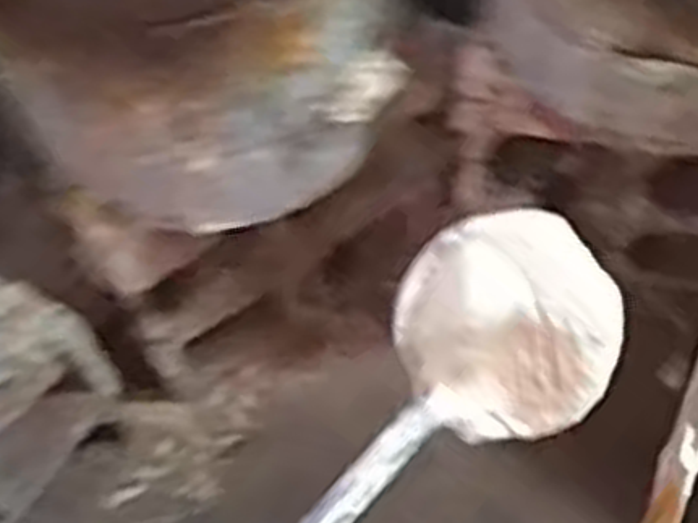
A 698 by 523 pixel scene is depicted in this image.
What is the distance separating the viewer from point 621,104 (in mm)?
1180

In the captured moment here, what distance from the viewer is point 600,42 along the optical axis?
112.1 centimetres

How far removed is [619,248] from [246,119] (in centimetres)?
65.2

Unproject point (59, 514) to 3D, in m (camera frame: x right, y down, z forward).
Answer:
(-0.365, 0.322, 1.685)

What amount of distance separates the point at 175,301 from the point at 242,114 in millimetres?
504

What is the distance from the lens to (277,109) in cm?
111.7

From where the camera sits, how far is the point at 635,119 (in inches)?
46.75

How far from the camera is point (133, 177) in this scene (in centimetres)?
116.2

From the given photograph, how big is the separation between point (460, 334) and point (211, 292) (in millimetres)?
1022

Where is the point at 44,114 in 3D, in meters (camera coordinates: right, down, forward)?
(-0.238, -0.114, 1.091)

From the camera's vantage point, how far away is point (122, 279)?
134.5 centimetres

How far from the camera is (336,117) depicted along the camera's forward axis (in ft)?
3.674

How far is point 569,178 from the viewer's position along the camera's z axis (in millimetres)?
1546

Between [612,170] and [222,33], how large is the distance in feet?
2.156

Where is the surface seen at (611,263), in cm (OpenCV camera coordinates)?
(33.1, 0.0, 162.2)

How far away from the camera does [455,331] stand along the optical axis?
0.590 m

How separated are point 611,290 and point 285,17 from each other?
51.4cm
